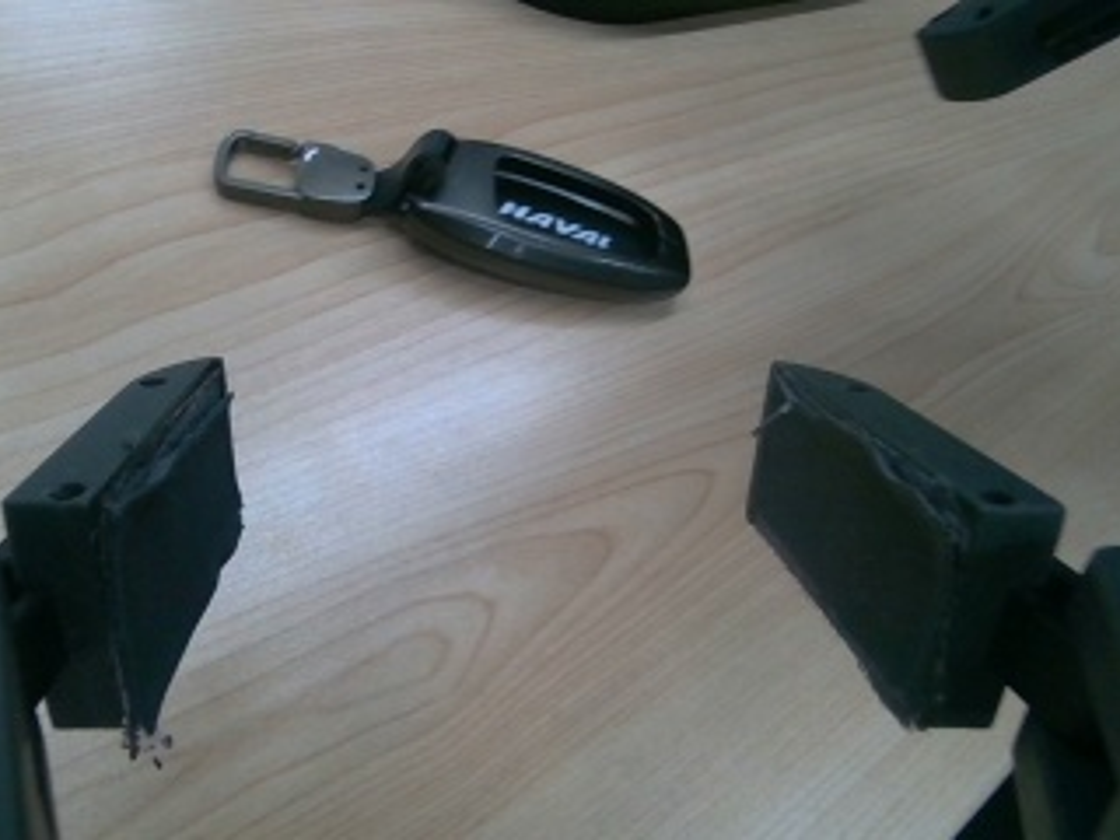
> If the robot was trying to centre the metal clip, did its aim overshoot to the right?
Yes.
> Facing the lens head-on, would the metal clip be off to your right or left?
Right.
